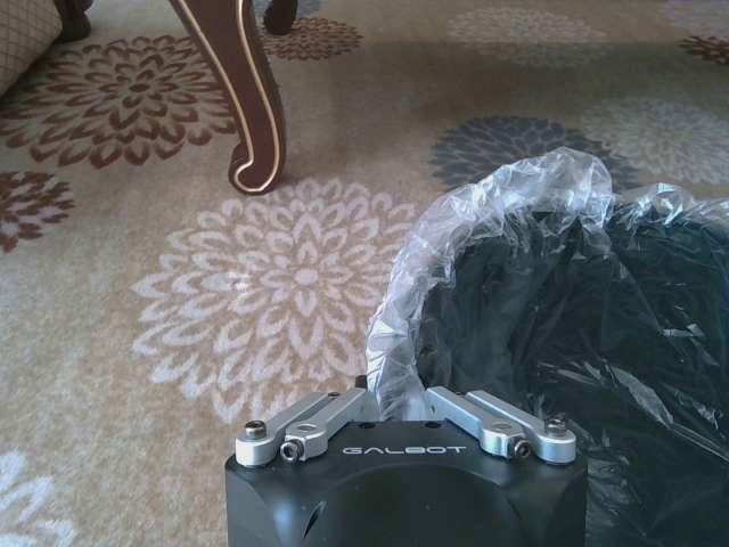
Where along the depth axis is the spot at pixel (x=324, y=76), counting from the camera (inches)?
It's 41 in away.
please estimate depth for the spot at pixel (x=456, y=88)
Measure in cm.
I'd estimate 103 cm.
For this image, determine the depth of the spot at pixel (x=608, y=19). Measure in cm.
Approximately 137 cm.
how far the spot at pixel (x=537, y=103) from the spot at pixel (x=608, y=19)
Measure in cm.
Roughly 67 cm in a straight line.
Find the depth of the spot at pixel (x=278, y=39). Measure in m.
1.18 m, roughly.
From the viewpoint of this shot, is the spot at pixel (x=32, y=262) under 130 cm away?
Yes.
